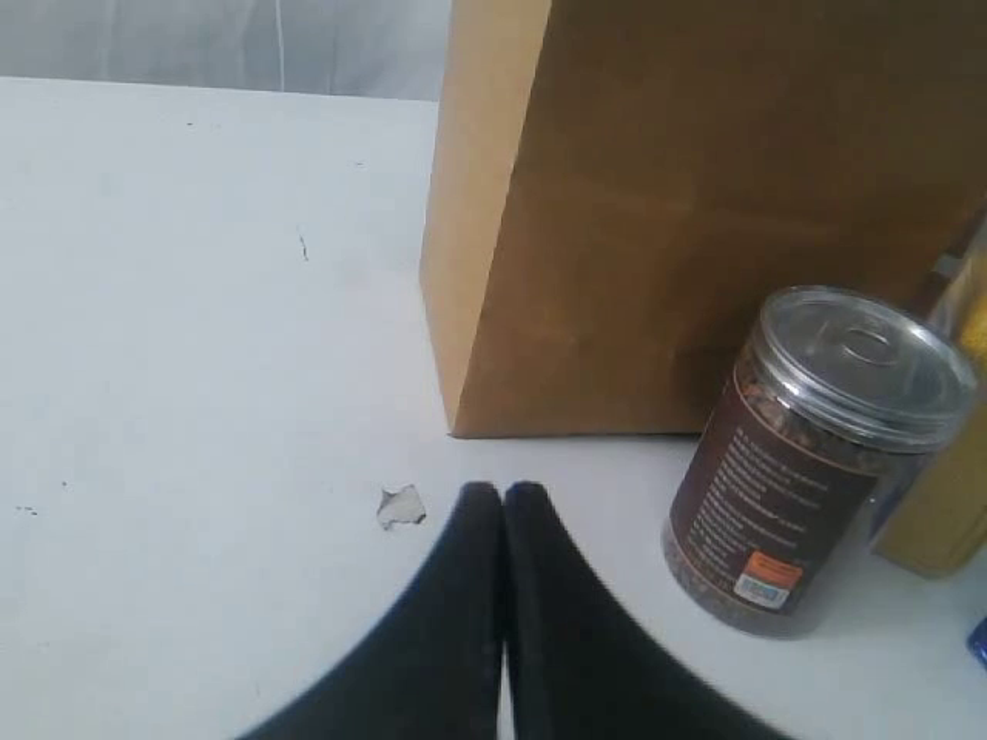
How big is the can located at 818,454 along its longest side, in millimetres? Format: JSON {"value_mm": 137}
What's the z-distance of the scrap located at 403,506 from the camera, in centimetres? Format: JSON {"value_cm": 32.5}
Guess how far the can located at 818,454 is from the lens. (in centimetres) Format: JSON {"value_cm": 25.2}
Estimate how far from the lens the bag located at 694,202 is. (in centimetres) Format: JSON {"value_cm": 29.2}
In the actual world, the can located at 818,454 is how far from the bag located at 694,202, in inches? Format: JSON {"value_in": 4.0}
